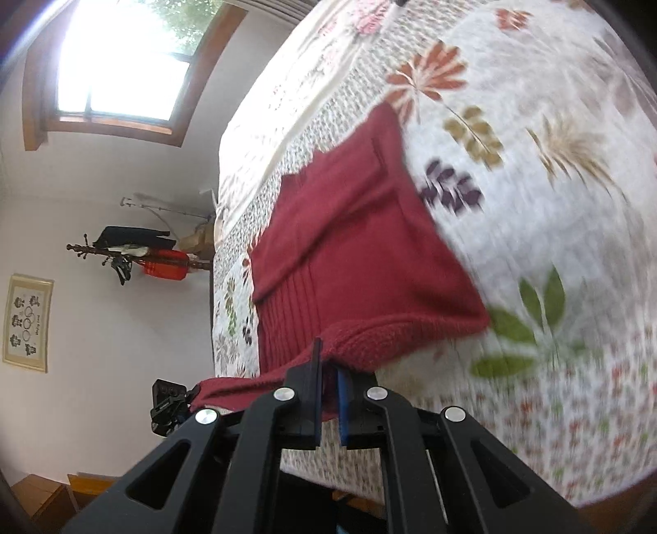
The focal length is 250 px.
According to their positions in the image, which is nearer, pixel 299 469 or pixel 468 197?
pixel 468 197

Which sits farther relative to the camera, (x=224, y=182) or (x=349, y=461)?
(x=224, y=182)

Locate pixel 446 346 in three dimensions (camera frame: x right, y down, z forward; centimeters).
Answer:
(12.0, 6.7, 23.4)

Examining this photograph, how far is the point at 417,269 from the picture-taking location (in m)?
0.255

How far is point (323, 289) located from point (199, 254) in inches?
95.91

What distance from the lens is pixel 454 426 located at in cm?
6.4

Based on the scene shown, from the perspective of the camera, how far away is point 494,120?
18.4cm

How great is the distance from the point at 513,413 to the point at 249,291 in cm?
62.4

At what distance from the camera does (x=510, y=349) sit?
7.03 inches

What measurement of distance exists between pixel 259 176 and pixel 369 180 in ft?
1.997

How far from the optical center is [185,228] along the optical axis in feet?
8.358

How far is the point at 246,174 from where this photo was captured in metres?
0.908

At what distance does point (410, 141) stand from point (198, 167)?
2.488m

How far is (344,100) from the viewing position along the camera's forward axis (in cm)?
44.3

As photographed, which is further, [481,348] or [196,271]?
[196,271]

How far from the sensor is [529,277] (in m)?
0.166

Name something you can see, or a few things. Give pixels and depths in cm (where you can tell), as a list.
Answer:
- sweater (353,251): 34.6 cm
- coat stand (123,255): 166.2 cm
- quilt (554,185)

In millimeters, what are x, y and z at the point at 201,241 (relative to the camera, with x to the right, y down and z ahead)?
(-1339, -417, 2408)
